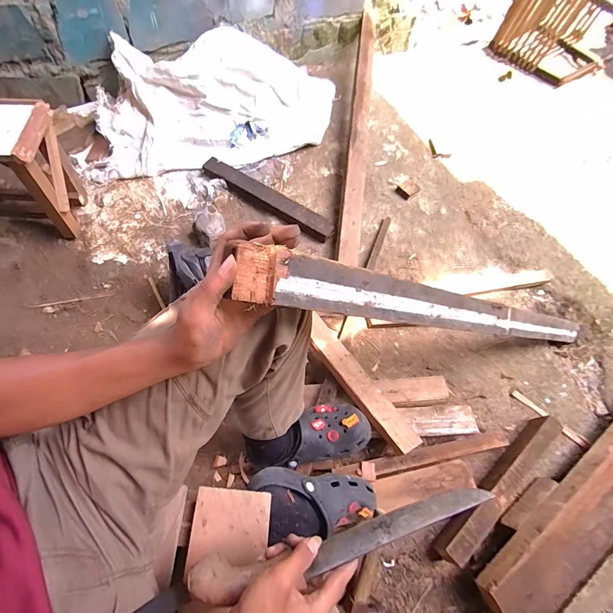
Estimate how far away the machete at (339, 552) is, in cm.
40.0
